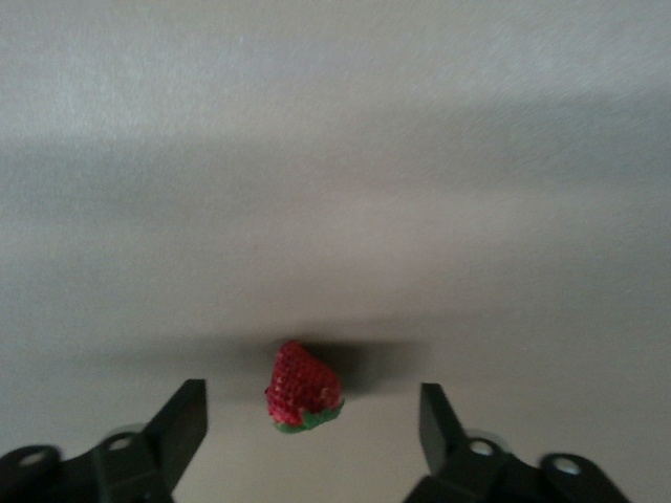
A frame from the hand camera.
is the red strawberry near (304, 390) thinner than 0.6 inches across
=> Nope.
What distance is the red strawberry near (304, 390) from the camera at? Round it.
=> Depth: 16 centimeters.
